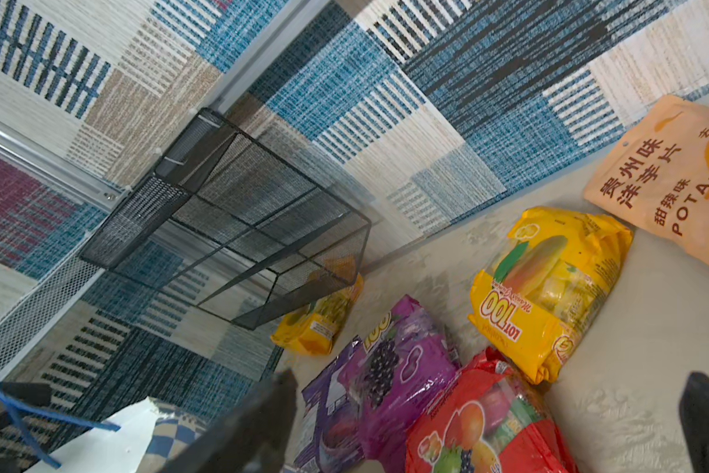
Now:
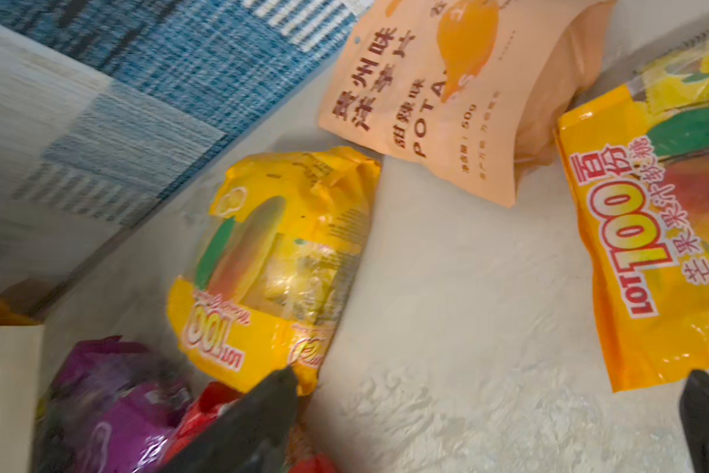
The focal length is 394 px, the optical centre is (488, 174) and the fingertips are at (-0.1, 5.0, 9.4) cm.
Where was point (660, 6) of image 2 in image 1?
out of view
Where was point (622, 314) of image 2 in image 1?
out of view
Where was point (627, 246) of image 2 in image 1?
out of view
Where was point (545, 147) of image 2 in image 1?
out of view
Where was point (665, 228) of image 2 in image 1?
out of view
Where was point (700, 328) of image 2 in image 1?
out of view
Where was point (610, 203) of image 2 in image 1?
out of view
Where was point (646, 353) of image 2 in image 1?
out of view
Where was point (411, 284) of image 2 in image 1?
[648, 329]
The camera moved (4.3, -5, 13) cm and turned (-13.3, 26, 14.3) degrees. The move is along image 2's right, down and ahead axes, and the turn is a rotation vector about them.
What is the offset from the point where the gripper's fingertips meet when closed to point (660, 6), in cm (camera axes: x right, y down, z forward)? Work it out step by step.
In image 1: out of view, so can't triangulate
Depth ~ 26.8 cm
Right of the camera ~ 11.8 cm
Down from the camera ~ -10.8 cm
From the fingertips = (right, down, depth) - fingertips = (11.8, -10.8, 26.8) - (-0.1, 5.0, 9.4) = (11.9, -15.8, 17.4) cm
Between the fingers? no
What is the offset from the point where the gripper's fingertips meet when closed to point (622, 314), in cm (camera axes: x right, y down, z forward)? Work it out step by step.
In image 1: out of view, so can't triangulate
Depth ~ 17.9 cm
Right of the camera ~ 6.1 cm
Down from the camera ~ 6.0 cm
From the fingertips = (right, down, depth) - fingertips = (6.1, 6.0, 17.9) - (-0.1, 5.0, 9.4) = (6.2, 1.0, 8.5) cm
Between the fingers? no
